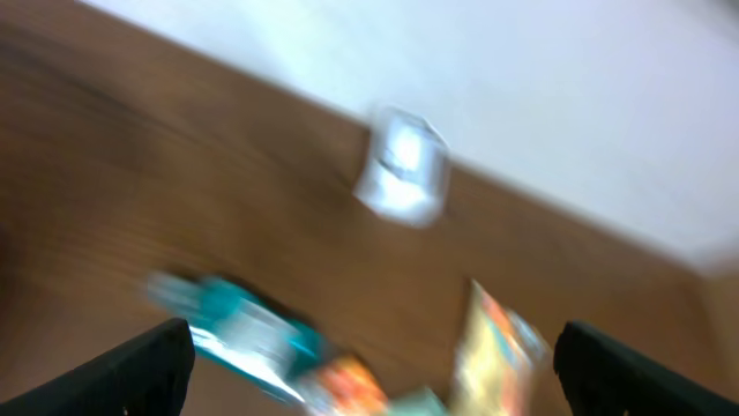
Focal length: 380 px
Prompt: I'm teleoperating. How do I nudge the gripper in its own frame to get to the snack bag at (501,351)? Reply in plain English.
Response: 16.4 cm right, 29.7 cm down and 27.3 cm forward in the gripper frame.

